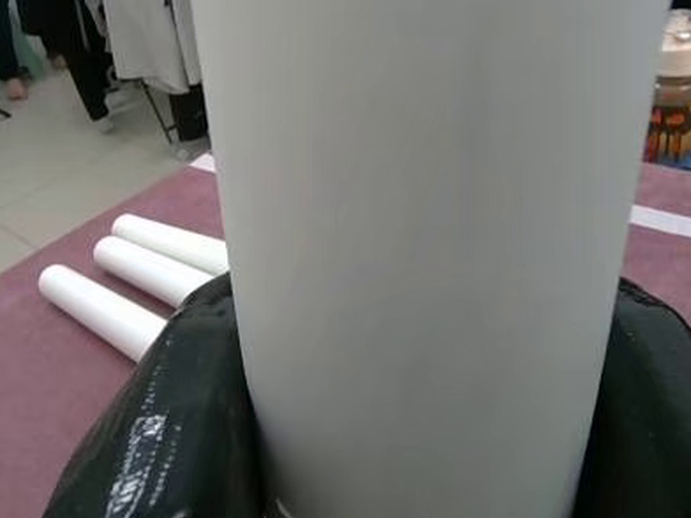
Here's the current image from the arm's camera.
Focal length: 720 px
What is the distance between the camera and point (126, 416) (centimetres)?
approx. 6.2 cm
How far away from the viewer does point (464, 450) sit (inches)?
approx. 2.4 in
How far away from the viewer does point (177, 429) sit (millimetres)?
approx. 61 mm
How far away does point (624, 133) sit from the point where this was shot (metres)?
approx. 0.056 m
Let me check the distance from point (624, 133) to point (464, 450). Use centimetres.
approx. 2.9 cm
